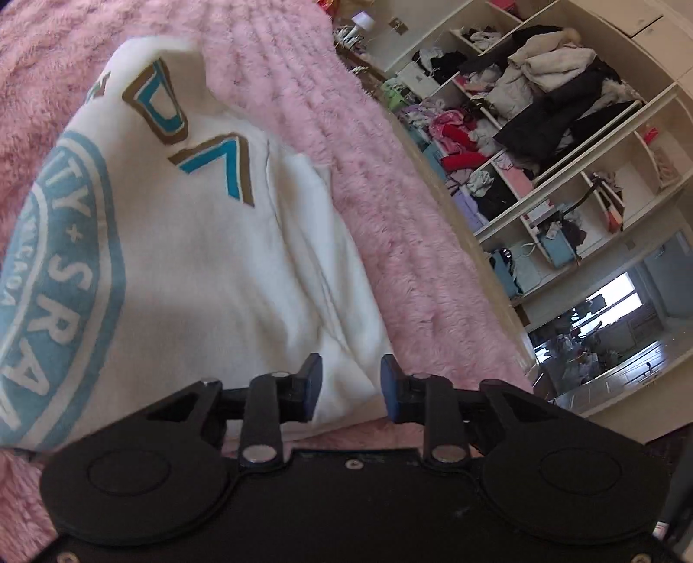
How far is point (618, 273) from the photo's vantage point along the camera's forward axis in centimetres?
192.0

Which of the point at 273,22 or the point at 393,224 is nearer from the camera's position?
the point at 393,224

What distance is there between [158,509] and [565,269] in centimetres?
221.7

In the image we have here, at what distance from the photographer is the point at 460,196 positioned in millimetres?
1904

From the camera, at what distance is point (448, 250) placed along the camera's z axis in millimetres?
447

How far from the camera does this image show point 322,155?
0.36m

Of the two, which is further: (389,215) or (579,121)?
(579,121)

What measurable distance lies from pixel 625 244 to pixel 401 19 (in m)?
2.37

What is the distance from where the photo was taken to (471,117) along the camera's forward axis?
1905mm

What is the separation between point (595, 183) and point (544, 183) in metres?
0.33

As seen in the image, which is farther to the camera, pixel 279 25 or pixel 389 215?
pixel 279 25

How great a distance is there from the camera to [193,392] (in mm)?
82

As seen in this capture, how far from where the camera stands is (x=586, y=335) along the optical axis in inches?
130.37

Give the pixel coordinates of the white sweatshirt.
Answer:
(208, 260)

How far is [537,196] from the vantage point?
61.74 inches

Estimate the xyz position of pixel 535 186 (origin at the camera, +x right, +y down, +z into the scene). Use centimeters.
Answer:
(102.6, -54.0, 159.5)

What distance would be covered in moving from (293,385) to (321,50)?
1.02m

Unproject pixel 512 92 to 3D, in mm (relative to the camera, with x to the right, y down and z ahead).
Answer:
(984, -1193, 1611)
